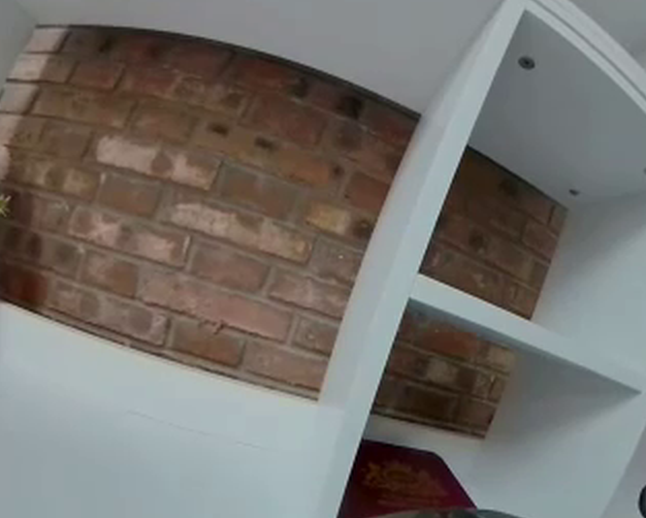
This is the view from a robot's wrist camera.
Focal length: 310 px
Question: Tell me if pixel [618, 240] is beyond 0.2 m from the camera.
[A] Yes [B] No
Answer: [A] Yes

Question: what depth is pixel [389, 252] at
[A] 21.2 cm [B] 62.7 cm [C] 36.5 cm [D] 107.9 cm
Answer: [A] 21.2 cm

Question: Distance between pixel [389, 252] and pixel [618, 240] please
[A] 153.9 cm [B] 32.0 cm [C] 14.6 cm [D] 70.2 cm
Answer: [B] 32.0 cm

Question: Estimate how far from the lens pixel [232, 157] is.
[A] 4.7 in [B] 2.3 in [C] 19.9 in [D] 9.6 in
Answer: [C] 19.9 in

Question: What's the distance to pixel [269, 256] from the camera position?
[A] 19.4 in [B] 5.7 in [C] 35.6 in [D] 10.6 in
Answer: [A] 19.4 in

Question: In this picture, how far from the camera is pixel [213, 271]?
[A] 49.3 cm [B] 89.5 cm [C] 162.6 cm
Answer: [A] 49.3 cm

